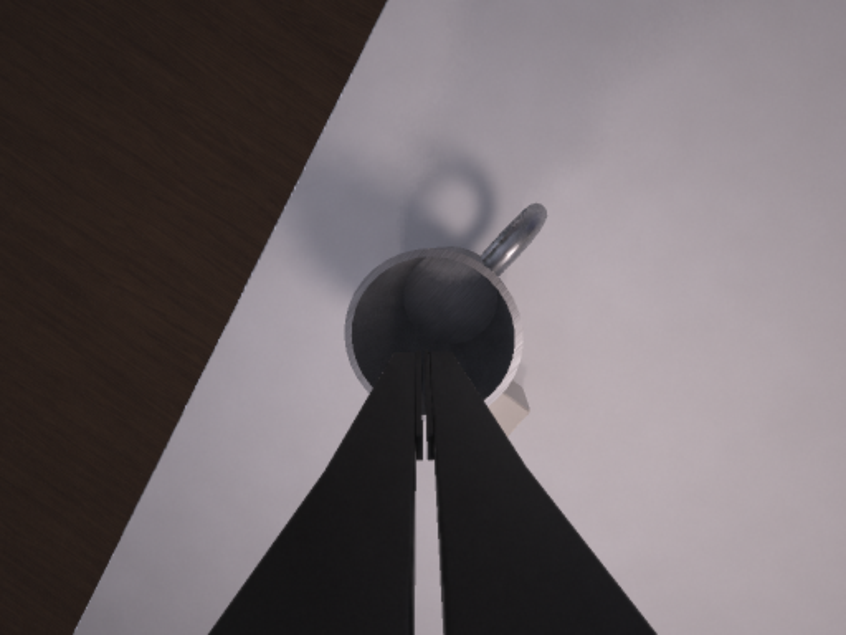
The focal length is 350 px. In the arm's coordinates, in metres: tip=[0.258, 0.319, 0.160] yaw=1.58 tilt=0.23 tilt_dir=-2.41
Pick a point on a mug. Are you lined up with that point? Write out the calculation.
Mug: pixel (443, 310)
Spot straight below the gripper: (452, 294)
Error right in the picture ~ -0.006 m
Error up in the picture ~ -0.011 m
Picture right, in the arm's axes = (cos(yaw), sin(yaw)) = (cos(1.58), sin(1.58)) = (-0.009, 1.000)
Picture up, in the arm's axes = (-sin(yaw), cos(yaw)) = (-1.000, -0.009)
Move = error right * picture right + error up * picture up = -0.006 * (-0.009, 1.000) + (-0.011) * (-1.000, -0.009) = (0.011, -0.006) m
Goal = tip + move = (0.258, 0.319) + (0.011, -0.006) = (0.269, 0.313) m
Length of the move = sqrt(0.011**2 + (-0.006)**2) = 0.013 m
Lined up (within 0.02 m)? 0.013 < 0.02, so yes
